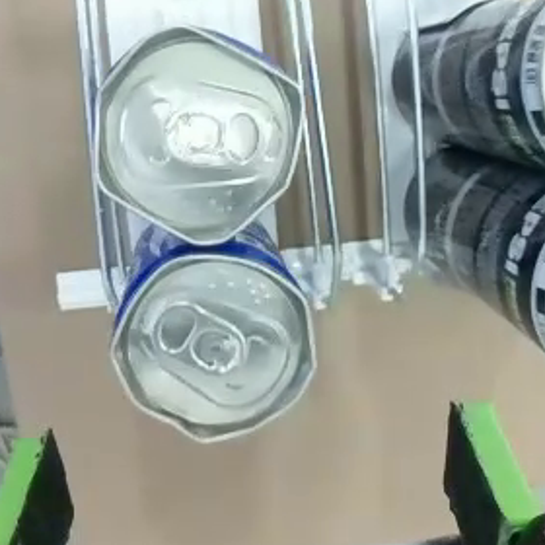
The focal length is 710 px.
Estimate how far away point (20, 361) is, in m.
0.326
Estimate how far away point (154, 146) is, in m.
0.170
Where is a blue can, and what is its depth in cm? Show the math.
Position in the image: (213, 339)
Opposite edges: (113, 335), (311, 331)
Apparent size = sqrt((311 - 113)^2 + (335 - 331)^2) = 198 px
Physical size: about 5.1 cm
Distance = focal length * physical size / apparent size = 710 * 5.1 / 198 = 18.3 cm
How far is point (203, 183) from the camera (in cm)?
17.2
